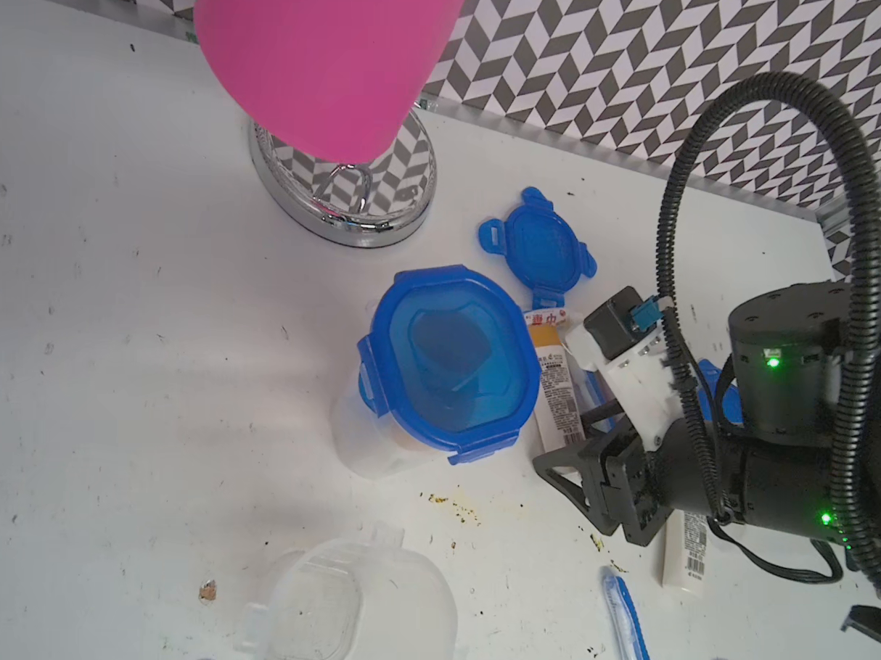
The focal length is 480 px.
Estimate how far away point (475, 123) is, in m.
0.50
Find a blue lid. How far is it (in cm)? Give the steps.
Location: (452, 369)
Edge pixels: (375, 313), (532, 408)
Size in pixels = sqrt((532 - 375)^2 + (408 - 313)^2) = 184 px
True size: about 8.5 cm
Distance from the camera = focal length * true size / size in pixels = 480 * 8.5 / 184 = 22.2 cm
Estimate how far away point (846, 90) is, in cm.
52.6
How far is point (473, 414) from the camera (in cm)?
22.8
